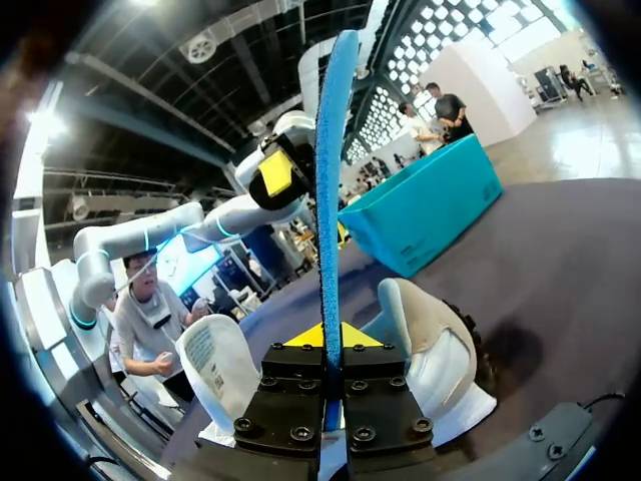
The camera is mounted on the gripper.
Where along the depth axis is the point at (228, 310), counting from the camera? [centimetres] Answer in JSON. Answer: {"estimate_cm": 333.8}
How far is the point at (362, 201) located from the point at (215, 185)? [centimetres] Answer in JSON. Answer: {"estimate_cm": 720.5}
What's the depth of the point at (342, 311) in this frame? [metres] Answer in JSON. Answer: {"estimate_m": 0.391}
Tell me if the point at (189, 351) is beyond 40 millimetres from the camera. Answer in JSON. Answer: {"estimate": true}
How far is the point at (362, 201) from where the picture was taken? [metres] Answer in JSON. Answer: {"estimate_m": 0.669}
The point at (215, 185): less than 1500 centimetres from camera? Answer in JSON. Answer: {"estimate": true}
